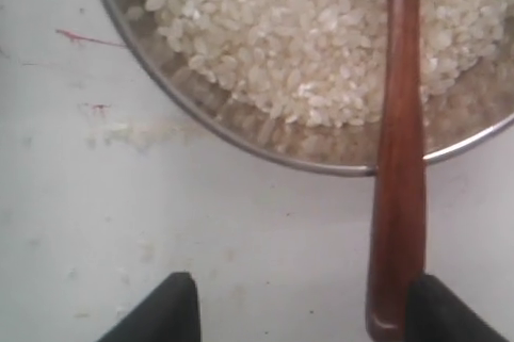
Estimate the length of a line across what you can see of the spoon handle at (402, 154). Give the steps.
Actual size ≈ 1.2 cm
Edges: (378, 153), (423, 155)
Size in pixels = √((423 − 378)² + (155 − 153)²) = 45 px
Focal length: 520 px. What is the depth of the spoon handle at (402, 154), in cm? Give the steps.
Depth = focal length × actual size ÷ size in pixels = 520 × 1.2 ÷ 45 = 13.9 cm
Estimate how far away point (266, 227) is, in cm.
22.4
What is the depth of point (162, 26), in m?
0.14
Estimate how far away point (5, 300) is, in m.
0.21
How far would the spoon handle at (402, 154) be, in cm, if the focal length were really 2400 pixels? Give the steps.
Depth = focal length × actual size ÷ size in pixels = 2400 × 1.2 ÷ 45 = 64.0 cm
